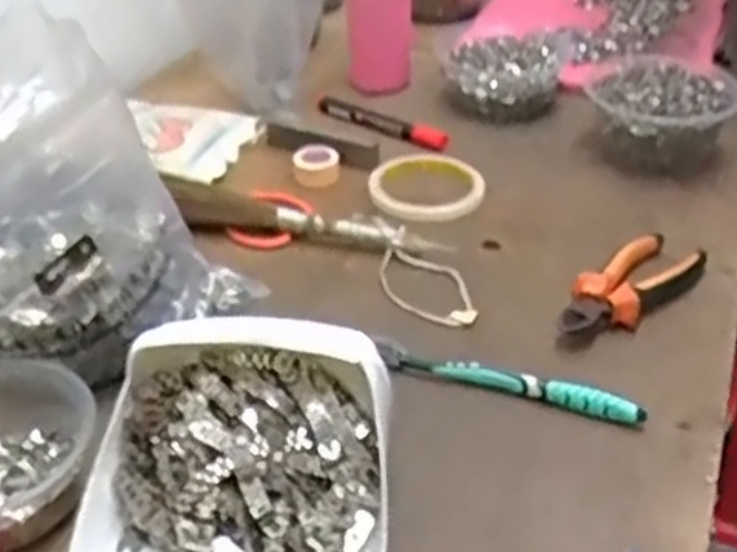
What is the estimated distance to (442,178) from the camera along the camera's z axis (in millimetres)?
851

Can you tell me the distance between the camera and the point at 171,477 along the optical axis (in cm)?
52.6

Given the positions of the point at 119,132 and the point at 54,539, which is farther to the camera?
the point at 119,132

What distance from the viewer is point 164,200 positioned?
645 mm

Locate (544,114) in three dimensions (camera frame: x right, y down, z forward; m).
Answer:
(0.174, -0.161, 0.968)

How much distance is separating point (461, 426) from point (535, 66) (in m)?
0.480

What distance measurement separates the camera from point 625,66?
86.8 centimetres

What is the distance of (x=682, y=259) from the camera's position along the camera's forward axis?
2.417ft

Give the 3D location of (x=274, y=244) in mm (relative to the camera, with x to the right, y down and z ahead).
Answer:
(-73, -25, 766)

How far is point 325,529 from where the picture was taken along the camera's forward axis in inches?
19.78

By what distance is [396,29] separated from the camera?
38.34 inches

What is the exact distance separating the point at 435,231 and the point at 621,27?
0.478m

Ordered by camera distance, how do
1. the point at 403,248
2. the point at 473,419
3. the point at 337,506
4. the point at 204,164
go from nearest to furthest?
the point at 337,506
the point at 473,419
the point at 403,248
the point at 204,164

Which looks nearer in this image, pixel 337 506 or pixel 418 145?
pixel 337 506

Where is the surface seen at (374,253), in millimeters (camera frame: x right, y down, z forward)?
(5, -17, 755)

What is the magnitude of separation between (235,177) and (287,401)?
14.35 inches

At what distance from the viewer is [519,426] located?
60.4cm

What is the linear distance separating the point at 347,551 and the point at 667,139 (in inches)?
19.73

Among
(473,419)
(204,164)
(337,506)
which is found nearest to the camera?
(337,506)

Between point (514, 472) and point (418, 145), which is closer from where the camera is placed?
point (514, 472)

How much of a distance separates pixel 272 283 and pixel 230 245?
0.154ft

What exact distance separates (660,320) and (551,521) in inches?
8.09

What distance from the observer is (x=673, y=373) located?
631mm
